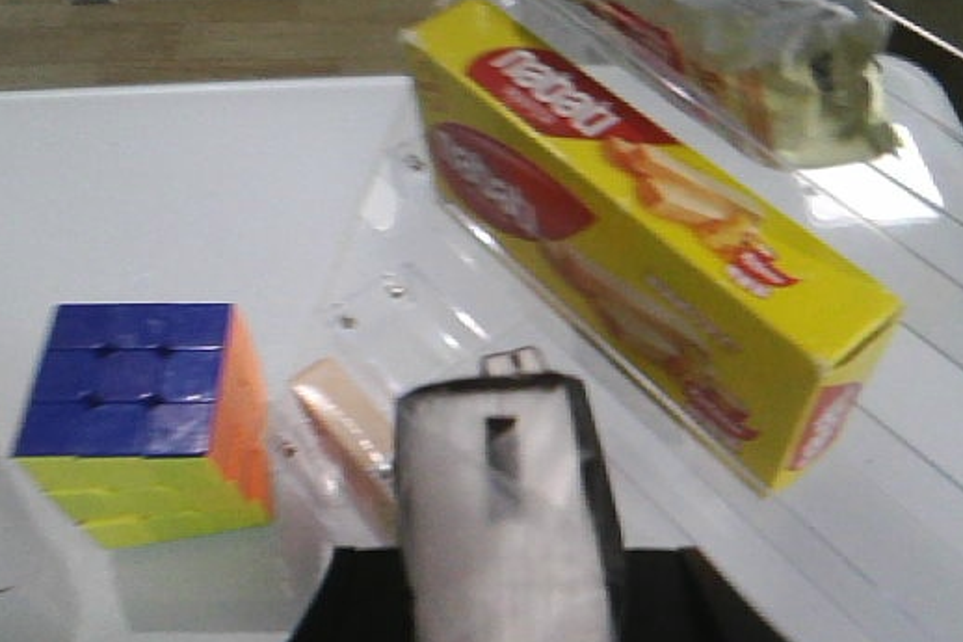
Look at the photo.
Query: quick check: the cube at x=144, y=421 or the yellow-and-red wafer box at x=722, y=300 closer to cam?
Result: The yellow-and-red wafer box, by the look of it.
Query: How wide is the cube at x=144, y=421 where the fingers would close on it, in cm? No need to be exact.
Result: About 11 cm across.
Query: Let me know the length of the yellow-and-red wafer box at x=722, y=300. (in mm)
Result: I'd guess 198 mm.
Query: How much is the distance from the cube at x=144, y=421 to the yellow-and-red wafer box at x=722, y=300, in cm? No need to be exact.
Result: It's about 27 cm.
